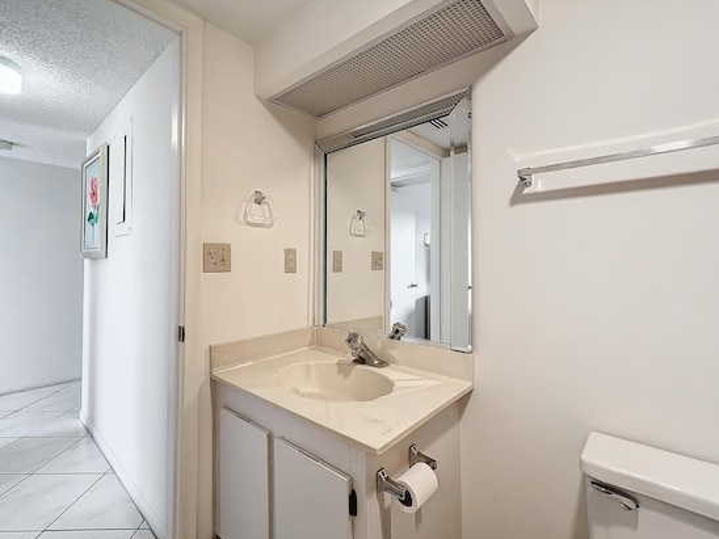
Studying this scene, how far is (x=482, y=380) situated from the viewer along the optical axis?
121cm

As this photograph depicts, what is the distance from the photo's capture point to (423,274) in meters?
1.44

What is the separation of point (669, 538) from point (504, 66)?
1336 mm

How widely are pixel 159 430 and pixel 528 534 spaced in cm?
148

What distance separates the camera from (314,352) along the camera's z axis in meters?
1.64

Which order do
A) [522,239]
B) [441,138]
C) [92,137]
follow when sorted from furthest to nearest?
1. [92,137]
2. [441,138]
3. [522,239]

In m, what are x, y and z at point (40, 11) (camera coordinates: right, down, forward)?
(-1.21, -0.97, 1.19)

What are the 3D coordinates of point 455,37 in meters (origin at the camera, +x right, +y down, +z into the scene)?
(0.31, -0.76, 1.14)

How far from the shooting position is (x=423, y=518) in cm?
103

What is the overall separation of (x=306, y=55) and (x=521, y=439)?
1.53m

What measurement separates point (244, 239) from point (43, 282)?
10.9ft

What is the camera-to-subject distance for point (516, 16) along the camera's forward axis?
1.05 metres

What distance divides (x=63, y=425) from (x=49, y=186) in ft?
7.84

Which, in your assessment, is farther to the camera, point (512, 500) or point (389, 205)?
point (389, 205)

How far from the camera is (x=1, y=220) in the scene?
2.99 metres

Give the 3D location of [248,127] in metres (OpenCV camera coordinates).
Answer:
(-0.49, -0.62, 1.45)

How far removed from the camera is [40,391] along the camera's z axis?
10.2ft

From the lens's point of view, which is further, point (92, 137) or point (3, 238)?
point (3, 238)

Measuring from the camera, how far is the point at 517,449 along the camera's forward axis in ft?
3.73

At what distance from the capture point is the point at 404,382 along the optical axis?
123cm

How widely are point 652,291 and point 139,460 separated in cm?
223

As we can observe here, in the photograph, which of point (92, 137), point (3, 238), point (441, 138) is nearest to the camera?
point (441, 138)

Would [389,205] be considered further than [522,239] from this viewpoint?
Yes
